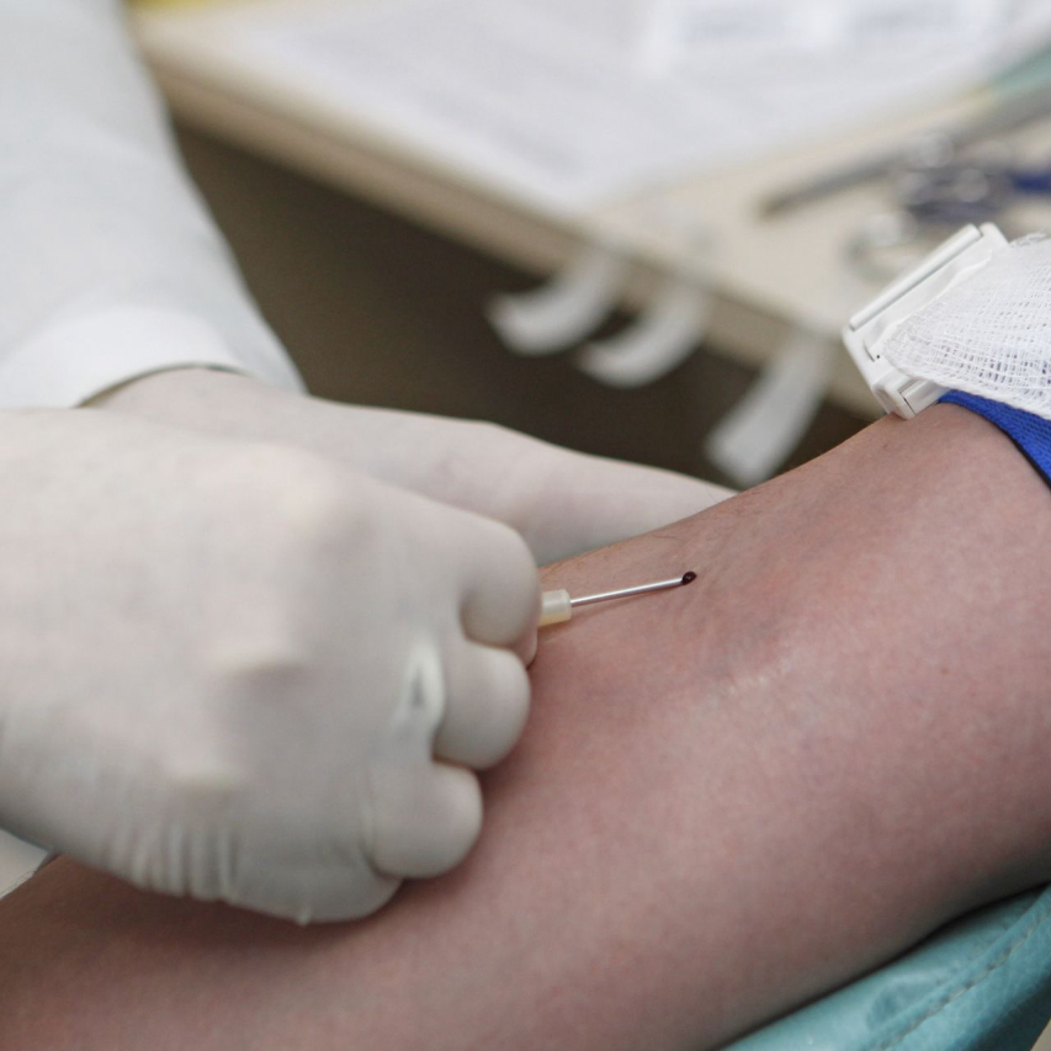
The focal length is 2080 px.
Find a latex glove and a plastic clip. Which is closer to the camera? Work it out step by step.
Latex glove: at (207, 657), depth ~ 34.0 cm
Plastic clip: at (906, 307), depth ~ 41.5 cm
Depths: 34.0 < 41.5
Closer to the camera: latex glove
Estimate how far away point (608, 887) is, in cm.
36.7
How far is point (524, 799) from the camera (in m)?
0.380
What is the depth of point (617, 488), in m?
0.486
